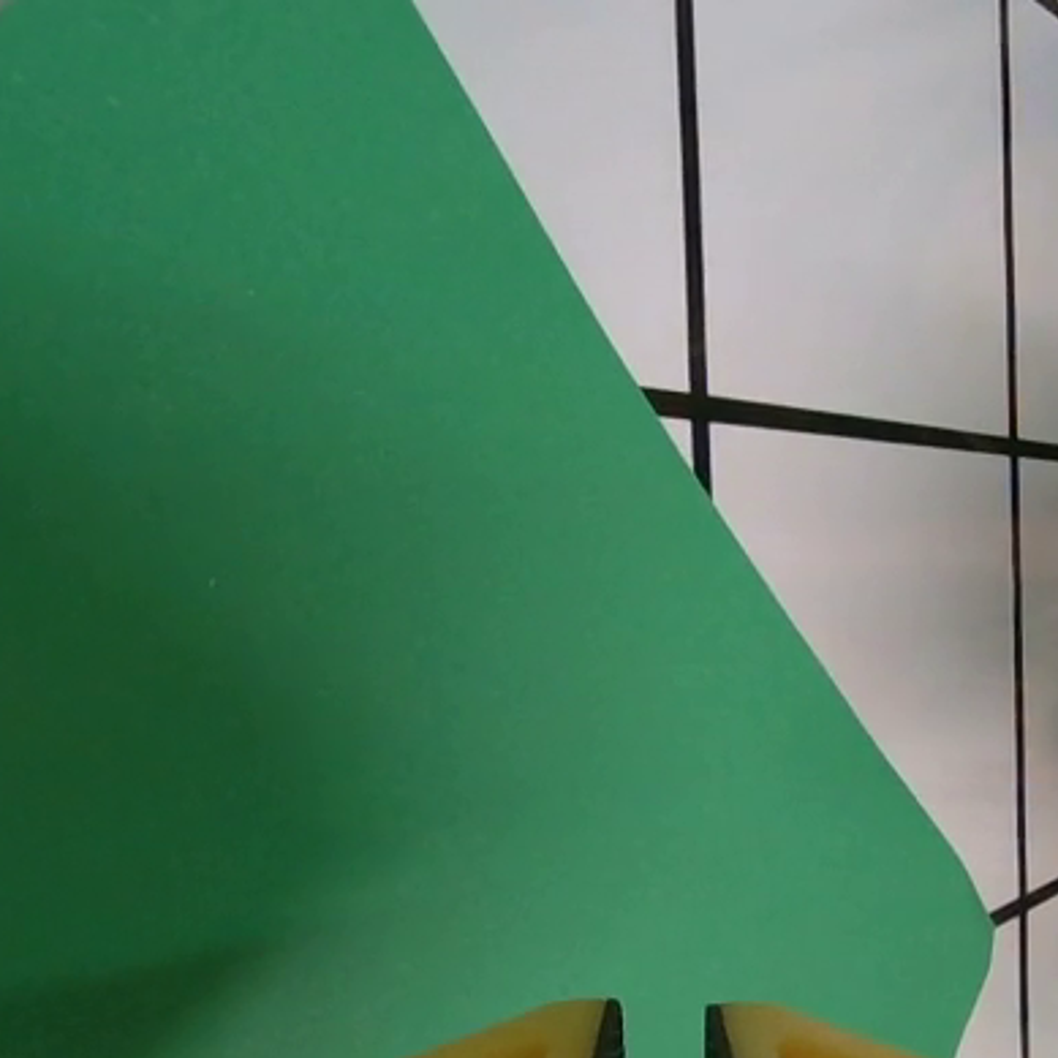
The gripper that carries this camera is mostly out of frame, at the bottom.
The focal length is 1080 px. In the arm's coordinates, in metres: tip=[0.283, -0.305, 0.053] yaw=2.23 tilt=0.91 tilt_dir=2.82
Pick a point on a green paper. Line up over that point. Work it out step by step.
Green paper: pixel (295, 692)
Going straight down, the gripper lands at: (388, 956)
Gap right in the image ≈ -0.012 m
Gap up in the image ≈ 0.031 m
Image right, in the arm's axes = (cos(yaw), sin(yaw)) = (cos(2.23), sin(2.23)) = (-0.612, 0.790)
Image up, in the arm's axes = (-sin(yaw), cos(yaw)) = (-0.790, -0.612)
Move = gap right · image right + gap up · image up = -0.012 · (-0.612, 0.790) + 0.031 · (-0.790, -0.612) = (-0.017, -0.028) m
New position = tip + move = (0.283, -0.305) + (-0.017, -0.028) = (0.266, -0.333) m
Length of the move = √((-0.017)² + (-0.028)²) = 0.033 m
Lined up to begin with (within 0.02 m)? 0.033 ≥ 0.02, so no
